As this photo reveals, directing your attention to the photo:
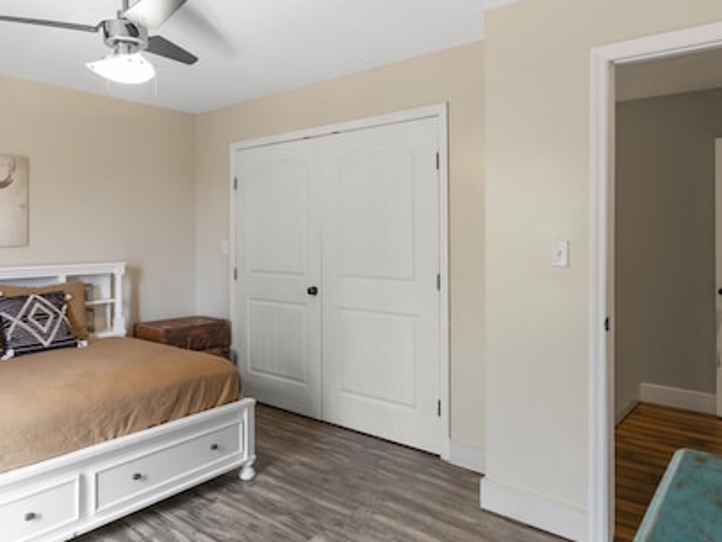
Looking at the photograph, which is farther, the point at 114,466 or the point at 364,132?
the point at 364,132

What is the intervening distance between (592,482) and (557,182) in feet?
4.33

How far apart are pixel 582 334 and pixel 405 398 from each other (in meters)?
1.33

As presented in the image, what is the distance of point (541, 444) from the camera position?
2.62m

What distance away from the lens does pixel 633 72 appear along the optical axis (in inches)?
148

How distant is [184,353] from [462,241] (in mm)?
1733

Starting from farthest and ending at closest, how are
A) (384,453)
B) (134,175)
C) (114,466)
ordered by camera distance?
(134,175), (384,453), (114,466)

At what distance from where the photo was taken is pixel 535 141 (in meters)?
2.58

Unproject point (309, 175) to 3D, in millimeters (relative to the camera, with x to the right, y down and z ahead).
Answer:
(-393, -699, 3858)

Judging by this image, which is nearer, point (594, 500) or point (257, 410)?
point (594, 500)

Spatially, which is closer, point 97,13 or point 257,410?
point 97,13

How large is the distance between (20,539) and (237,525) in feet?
3.02

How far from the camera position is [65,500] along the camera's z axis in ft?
6.91

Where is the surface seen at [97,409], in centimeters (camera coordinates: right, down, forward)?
(-116, 61, 220)

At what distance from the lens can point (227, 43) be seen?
293cm

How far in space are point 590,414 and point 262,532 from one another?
155cm

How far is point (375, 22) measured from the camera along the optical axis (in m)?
2.77

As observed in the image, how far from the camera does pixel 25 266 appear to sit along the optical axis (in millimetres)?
3332

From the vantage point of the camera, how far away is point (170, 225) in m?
4.37

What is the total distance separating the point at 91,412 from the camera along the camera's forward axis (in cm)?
218

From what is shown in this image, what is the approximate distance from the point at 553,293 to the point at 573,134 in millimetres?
709

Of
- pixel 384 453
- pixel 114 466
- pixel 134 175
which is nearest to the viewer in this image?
pixel 114 466

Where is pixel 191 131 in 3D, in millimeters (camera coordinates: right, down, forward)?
(-1508, -1241, 4522)
